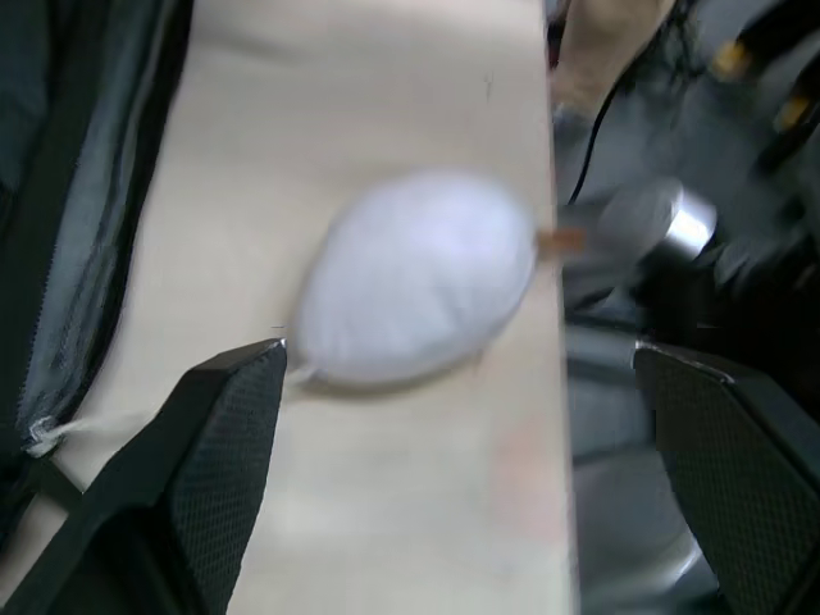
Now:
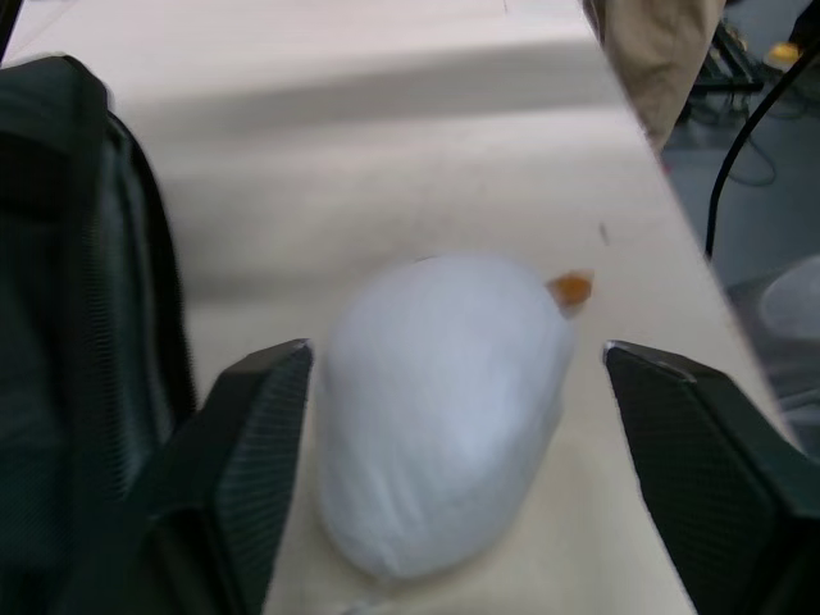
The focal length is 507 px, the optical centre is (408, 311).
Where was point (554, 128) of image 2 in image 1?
[483, 7]
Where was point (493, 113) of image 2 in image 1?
out of view
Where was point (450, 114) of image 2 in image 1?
out of view
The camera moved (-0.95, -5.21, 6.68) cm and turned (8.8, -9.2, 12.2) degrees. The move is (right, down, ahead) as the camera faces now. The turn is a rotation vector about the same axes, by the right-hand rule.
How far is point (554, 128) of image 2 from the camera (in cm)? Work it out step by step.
Match in image 1: (483, 7)
Lens distortion: small
With the camera's turn undone = (483, 7) rotated by (-8.8, 9.2, -12.2) degrees = (503, 82)
Disparity in x = 503 - 554 = -51 px
Pixels from centre = 503 - 408 = 95 px
Depth = (focal length * move right - pixels from centre * move ahead) / disparity = (507 * (-0.95) - 95 * 6.68) / (-51) = (-481.65 - 634.6) / (-51) = -1116.25 / (-51) = 21.9 cm
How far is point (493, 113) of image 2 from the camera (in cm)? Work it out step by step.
Match in image 1: out of view, so can't triangulate
Depth ≈ 22.5 cm
